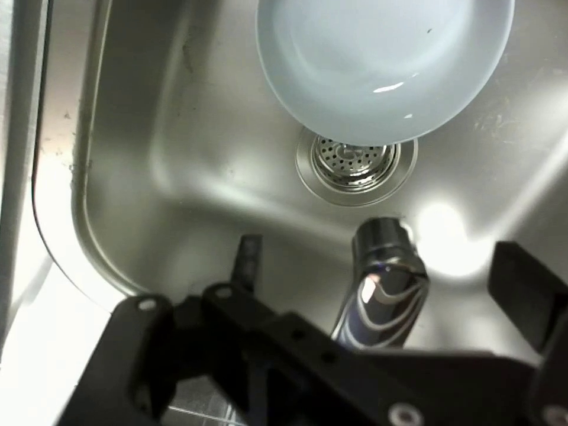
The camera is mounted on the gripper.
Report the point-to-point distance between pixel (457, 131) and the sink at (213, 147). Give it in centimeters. 24.0 cm
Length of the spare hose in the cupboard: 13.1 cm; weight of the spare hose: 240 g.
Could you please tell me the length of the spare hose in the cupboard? The spare hose is 13.1 cm long.
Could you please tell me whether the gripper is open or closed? The gripper is open.
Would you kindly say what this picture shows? It shows a black gripper above a metal sink containing a pale bowl, with a chrome faucet in view.
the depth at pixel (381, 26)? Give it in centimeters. 37.1 cm
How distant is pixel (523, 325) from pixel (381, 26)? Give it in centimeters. 30.4 cm
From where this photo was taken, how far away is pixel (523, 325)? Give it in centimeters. 13.7 cm
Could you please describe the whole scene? The view looks down into a stainless steel sink with a pale bowl near the top, partly over the metal drain. A shiny chrome faucet extends into the view from below. Black gripper parts cover much of the bottom of the photo.
